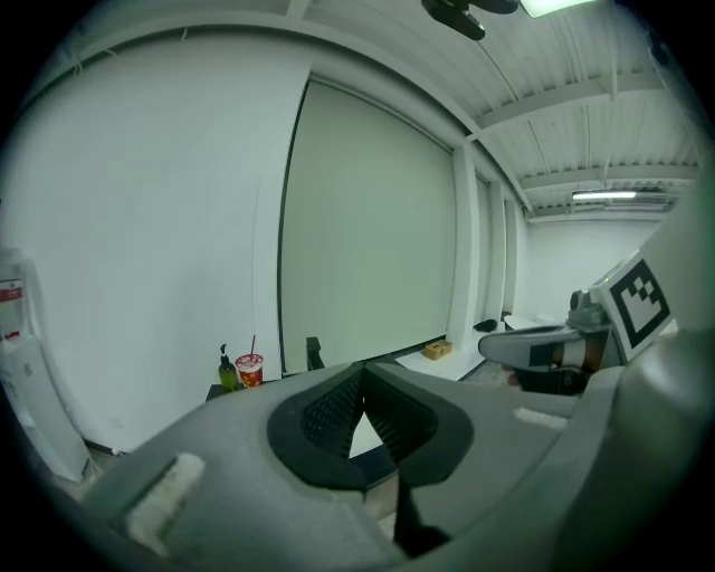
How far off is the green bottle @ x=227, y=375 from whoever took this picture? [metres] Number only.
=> 0.39
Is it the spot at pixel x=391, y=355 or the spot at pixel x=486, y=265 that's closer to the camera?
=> spot at pixel x=391, y=355
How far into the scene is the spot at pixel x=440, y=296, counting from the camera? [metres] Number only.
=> 1.38
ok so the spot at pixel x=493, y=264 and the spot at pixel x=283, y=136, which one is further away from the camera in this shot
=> spot at pixel x=493, y=264
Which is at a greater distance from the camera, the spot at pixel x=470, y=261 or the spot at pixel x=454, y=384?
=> spot at pixel x=470, y=261
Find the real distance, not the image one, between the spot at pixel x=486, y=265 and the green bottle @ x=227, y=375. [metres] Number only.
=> 2.50
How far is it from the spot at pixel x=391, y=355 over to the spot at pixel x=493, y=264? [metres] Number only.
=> 1.83
